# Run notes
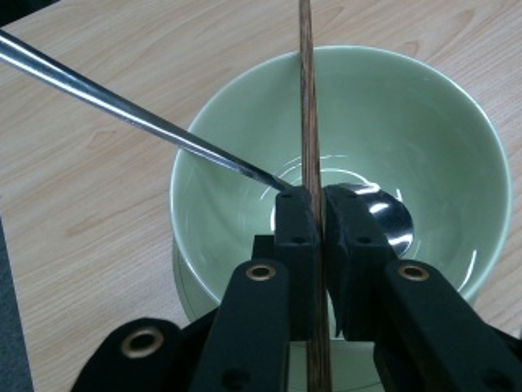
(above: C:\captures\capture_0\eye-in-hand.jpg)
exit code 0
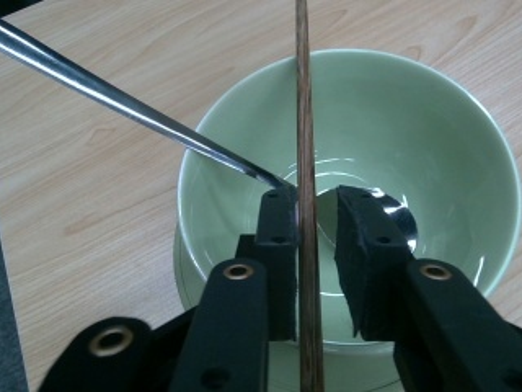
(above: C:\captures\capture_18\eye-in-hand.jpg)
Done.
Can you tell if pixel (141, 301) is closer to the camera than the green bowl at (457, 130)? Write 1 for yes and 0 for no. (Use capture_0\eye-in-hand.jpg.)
0
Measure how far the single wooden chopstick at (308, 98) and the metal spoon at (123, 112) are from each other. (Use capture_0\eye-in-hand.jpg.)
Estimated: 6.9 centimetres.
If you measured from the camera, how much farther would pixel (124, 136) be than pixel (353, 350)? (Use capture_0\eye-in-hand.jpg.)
Close to 8.8 centimetres.
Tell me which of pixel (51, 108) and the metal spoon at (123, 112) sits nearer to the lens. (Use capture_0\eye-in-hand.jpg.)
The metal spoon at (123, 112) is the nearer one.
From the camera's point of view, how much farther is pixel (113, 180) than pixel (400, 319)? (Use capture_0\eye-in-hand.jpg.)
Approximately 16.8 centimetres.
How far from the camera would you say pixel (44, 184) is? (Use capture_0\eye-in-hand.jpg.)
Looks like 24.0 centimetres.
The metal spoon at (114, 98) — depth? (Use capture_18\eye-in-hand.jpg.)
Roughly 12.8 centimetres from the viewpoint.
